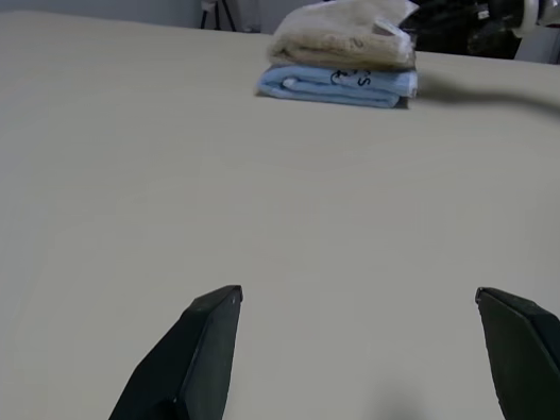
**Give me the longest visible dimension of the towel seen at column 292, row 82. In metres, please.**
My estimate is 0.187 metres.

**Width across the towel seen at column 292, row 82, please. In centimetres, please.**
About 3.5 centimetres across.

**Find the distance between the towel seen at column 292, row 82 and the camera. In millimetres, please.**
It's about 494 millimetres away.

